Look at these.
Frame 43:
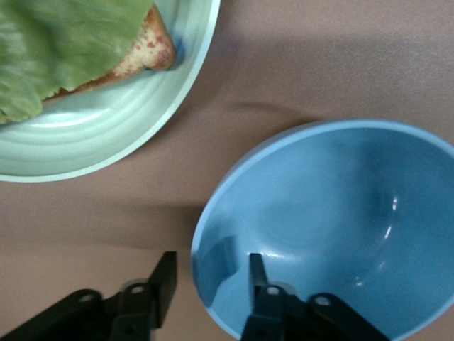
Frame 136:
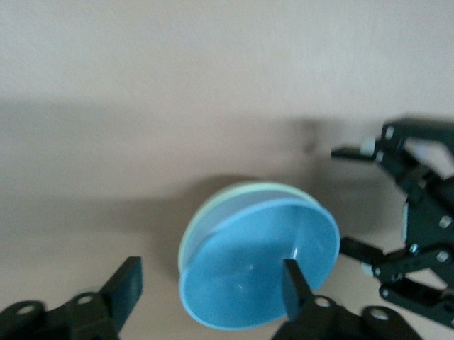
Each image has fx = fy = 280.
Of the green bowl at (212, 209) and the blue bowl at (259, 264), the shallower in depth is the green bowl.
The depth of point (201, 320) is 202mm.
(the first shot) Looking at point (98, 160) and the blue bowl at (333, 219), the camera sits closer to point (98, 160).
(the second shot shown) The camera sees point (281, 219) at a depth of 241mm.
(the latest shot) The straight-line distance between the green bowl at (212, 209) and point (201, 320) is 83mm.
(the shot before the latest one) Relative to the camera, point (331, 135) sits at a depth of 145mm.
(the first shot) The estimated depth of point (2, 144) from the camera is 146mm.
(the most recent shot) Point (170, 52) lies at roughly 220mm from the camera.
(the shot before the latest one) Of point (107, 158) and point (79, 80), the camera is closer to point (79, 80).
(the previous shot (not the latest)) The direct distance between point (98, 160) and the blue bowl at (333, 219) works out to 140mm.
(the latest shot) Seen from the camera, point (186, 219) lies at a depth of 265mm.
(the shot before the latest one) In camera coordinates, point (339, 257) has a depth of 175mm.
